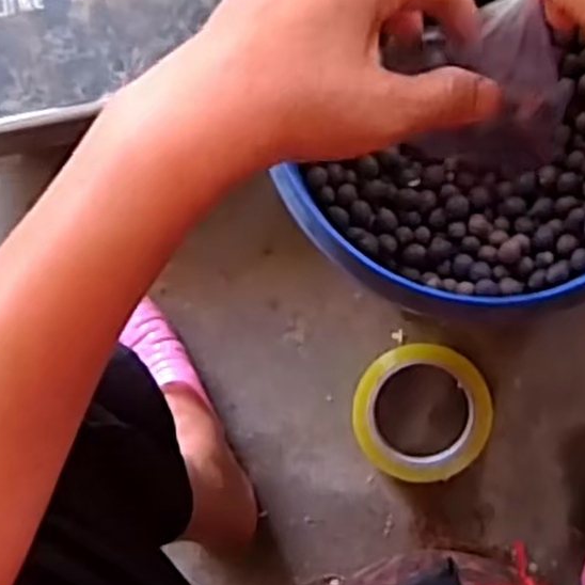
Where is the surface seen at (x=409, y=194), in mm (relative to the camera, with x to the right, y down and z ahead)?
(75, -60, 527)

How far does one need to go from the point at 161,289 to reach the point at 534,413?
13.23 inches

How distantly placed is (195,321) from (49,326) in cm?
47.0

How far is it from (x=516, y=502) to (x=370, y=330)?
19.2 cm

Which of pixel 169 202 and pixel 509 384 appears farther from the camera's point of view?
pixel 509 384

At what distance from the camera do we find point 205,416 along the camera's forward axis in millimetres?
657

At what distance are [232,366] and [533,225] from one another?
12.08 inches

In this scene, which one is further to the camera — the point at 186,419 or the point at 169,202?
the point at 186,419

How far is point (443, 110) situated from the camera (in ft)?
1.03

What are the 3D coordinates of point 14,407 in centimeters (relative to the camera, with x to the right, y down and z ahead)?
(-8.3, 3.6, 25.7)

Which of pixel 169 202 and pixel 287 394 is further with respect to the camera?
pixel 287 394

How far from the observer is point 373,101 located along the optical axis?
292mm

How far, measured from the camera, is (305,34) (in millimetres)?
282

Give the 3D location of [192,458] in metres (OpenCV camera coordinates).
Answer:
(-0.072, 0.124, 0.608)

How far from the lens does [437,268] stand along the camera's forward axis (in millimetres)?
519

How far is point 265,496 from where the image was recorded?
69.8cm

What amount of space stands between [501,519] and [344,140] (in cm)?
47.6

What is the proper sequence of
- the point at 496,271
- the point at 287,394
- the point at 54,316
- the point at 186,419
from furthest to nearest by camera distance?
the point at 287,394, the point at 186,419, the point at 496,271, the point at 54,316

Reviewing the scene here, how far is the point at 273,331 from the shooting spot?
2.347 ft

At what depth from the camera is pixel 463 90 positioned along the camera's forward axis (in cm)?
31.6

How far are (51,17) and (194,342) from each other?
0.27m

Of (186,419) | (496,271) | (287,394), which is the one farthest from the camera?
(287,394)

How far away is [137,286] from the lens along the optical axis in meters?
0.28
